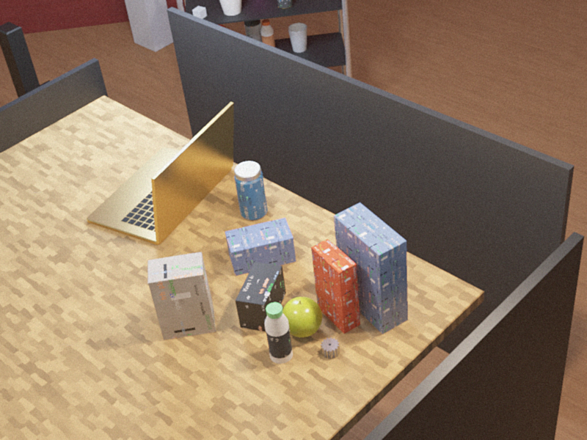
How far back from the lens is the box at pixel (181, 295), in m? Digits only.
1.75
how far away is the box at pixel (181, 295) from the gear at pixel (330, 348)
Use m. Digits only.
0.31
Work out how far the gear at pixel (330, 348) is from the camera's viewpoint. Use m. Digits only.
1.73
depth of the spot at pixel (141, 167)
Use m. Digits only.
2.27
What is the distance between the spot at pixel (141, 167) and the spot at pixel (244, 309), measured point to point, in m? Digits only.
0.64
